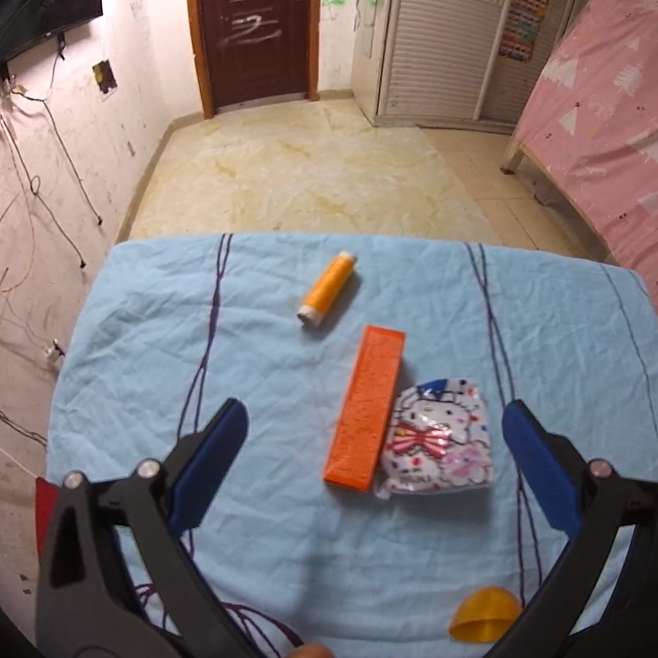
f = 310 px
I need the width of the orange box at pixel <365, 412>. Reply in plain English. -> Around 24 millimeters across.
